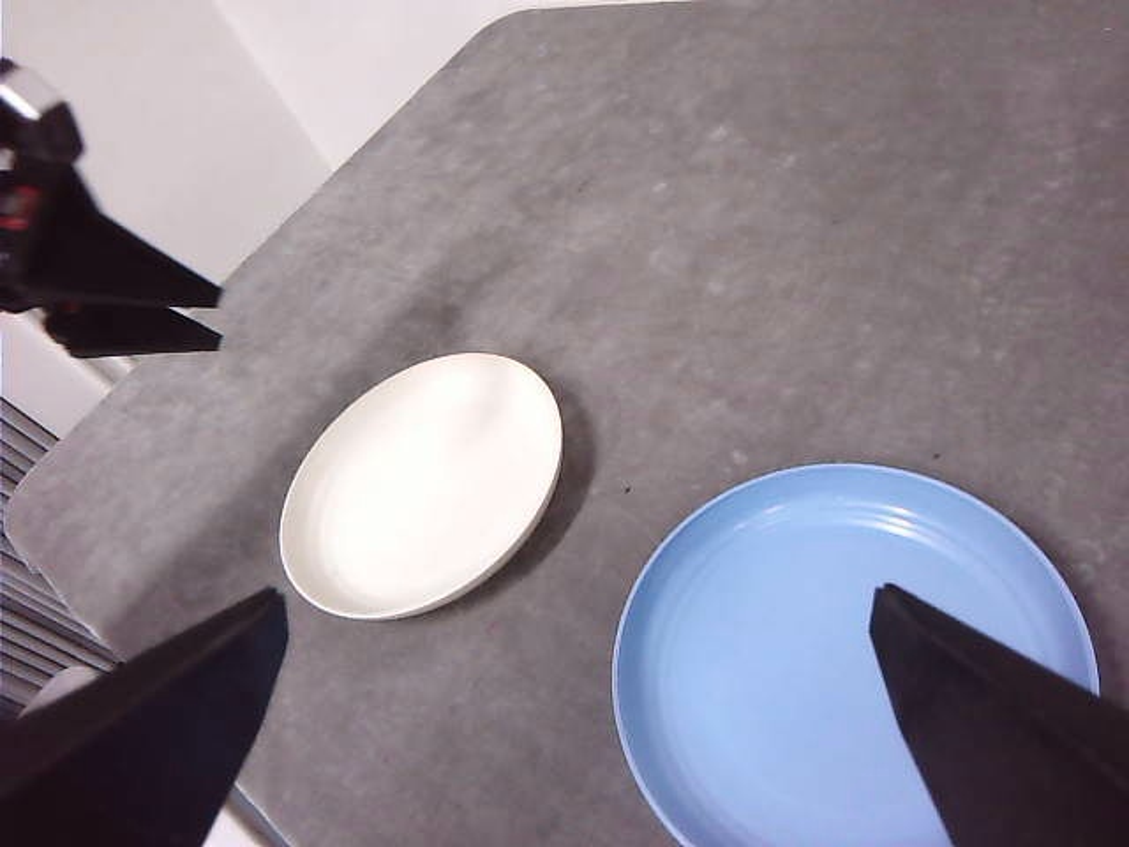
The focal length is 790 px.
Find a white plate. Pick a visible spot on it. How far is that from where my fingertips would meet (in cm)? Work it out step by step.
Where the fingertips would meet: at (585, 612), depth: about 12.3 cm
White plate: at (426, 482), depth: about 52.9 cm
Forward = object depth - fingertip depth = 52.9 - 12.3 = 40.6 cm
Right of the fingertips: about -10.3 cm
Down from the fingertips: about 1.1 cm
Straight-line distance = sqrt(forward^2 + right^2 + down^2) = sqrt(40.6^2 + (-10.3)^2 + 1.1^2) = 41.9 cm
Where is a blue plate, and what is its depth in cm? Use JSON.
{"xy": [856, 655], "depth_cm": 36.2}
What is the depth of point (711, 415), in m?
0.477
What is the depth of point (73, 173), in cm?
33.7
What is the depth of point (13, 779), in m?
0.073
